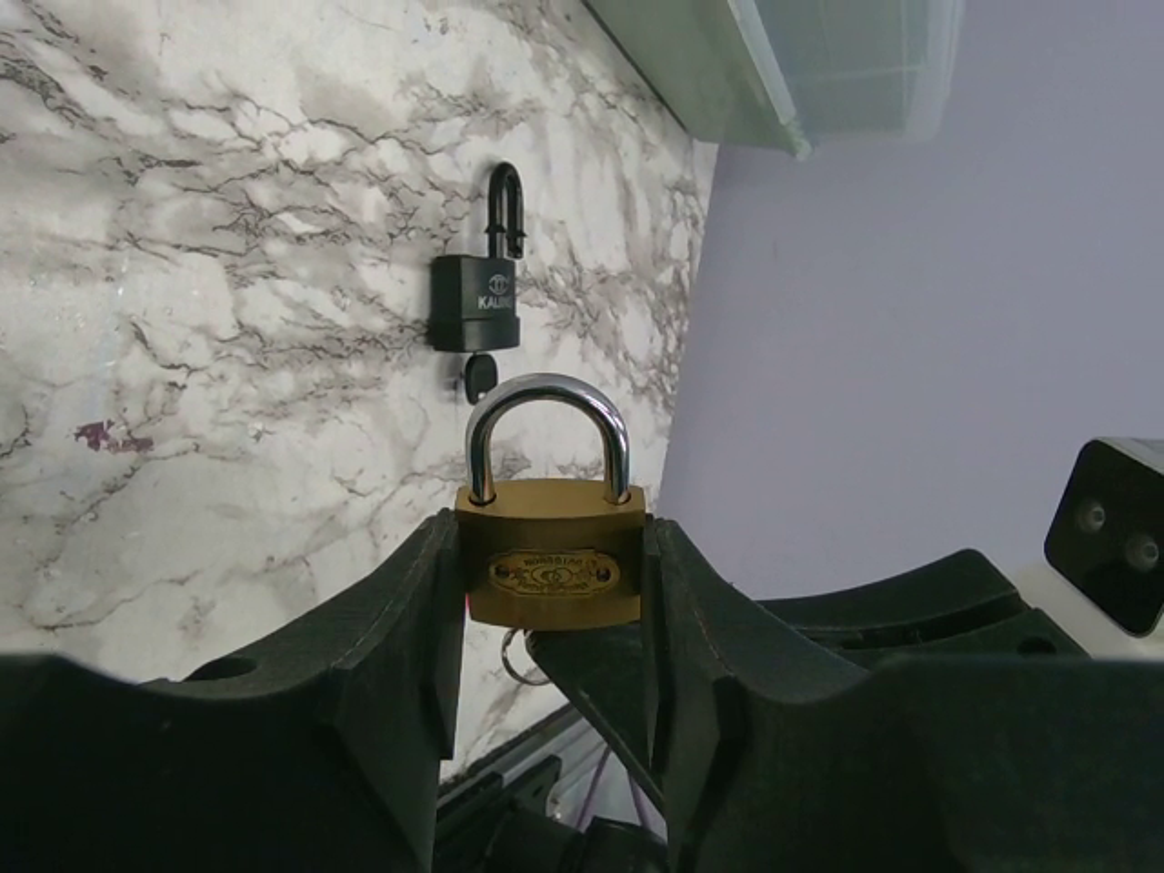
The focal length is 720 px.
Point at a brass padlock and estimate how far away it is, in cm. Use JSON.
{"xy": [551, 546], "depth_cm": 13.6}
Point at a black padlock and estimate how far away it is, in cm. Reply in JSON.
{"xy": [475, 295], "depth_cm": 35.8}
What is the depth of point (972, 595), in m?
0.18
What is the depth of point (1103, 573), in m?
0.19
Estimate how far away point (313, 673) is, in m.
0.07
